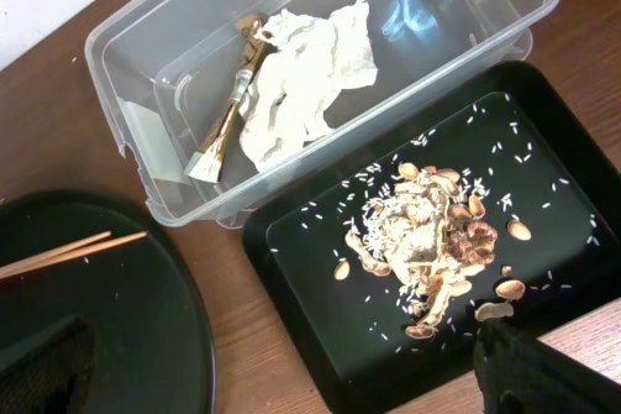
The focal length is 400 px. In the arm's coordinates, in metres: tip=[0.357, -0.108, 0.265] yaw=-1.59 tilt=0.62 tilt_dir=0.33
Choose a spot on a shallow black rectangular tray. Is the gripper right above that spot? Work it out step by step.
Shallow black rectangular tray: at (598, 252)
Spot straight below the gripper: (357, 275)
Offset right in the picture ≈ 0.186 m
Offset up in the picture ≈ 0.020 m
Picture right, in the arm's axes = (cos(yaw), sin(yaw)) = (cos(-1.59), sin(-1.59)) = (-0.019, -1.000)
Picture up, in the arm's axes = (-sin(yaw), cos(yaw)) = (1.000, -0.019)
Move = offset right × picture right + offset up × picture up = 0.186 × (-0.019, -1.000) + 0.020 × (1.000, -0.019) = (0.016, -0.186) m
Target = tip + move = (0.357, -0.108) + (0.016, -0.186) = (0.373, -0.294) m
Distance to move = √(0.016² + (-0.186)²) = 0.187 m
Lined up (within 0.02 m)? 0.187 ≥ 0.02, so no
